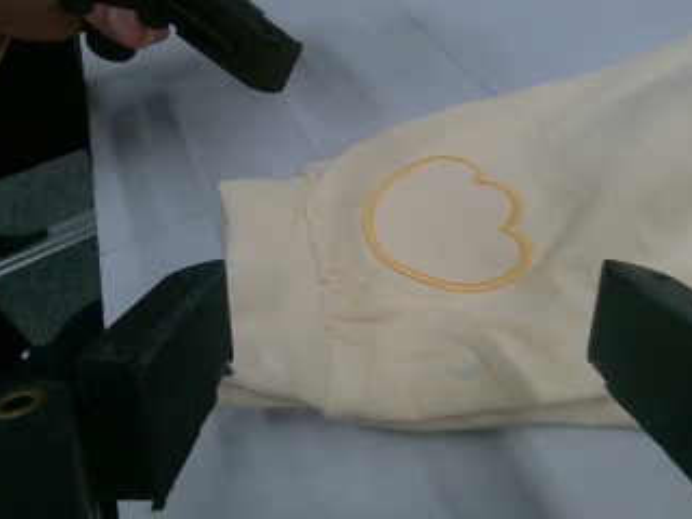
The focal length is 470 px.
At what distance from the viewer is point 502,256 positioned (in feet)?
0.520

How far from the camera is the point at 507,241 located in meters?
0.161

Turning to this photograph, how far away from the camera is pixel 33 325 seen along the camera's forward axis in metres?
1.059

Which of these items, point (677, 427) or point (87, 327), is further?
point (87, 327)

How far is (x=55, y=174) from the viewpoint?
4.452 feet

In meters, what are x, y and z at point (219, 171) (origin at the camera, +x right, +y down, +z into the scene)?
(-0.062, -0.043, 0.233)

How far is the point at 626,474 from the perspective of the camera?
0.415 feet

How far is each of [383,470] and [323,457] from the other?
0.019 meters

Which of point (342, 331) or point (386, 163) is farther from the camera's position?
point (386, 163)

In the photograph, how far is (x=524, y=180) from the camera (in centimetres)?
17.5

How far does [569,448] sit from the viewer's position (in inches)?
5.24

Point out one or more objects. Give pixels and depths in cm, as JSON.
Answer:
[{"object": "outlined orange heart", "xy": [446, 225], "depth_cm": 16.9}, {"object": "pale yellow trouser leg", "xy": [578, 236], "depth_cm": 14.9}, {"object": "ribbed cuff", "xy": [271, 282], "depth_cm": 15.2}]

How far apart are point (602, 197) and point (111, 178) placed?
8.92 inches

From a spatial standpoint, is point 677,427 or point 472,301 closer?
point 677,427

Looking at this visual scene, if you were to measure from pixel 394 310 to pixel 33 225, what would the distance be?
137.5 cm

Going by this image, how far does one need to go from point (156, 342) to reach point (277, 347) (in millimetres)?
73

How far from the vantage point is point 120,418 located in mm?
65

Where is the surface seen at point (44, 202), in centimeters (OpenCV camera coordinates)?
(-81.0, -15.5, 129.4)
